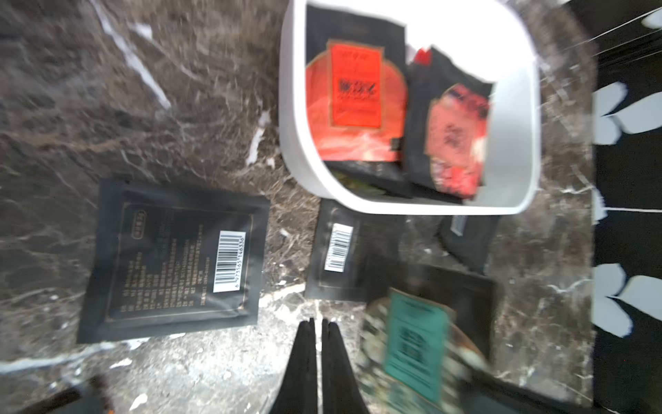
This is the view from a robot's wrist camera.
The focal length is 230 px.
Question: Depth reading at the spot at (x=84, y=186)?
Answer: 12.0 cm.

Question: Say how much deeper the spot at (x=578, y=245) sits than the spot at (x=92, y=257).
Answer: 31.2 cm.

Question: Find the real distance, not the image one, between the spot at (x=84, y=186) and the spot at (x=141, y=182).
Answer: 2.4 cm.

Question: Guess how far the spot at (x=213, y=191) is from the lens.
Answer: 14.6 cm.

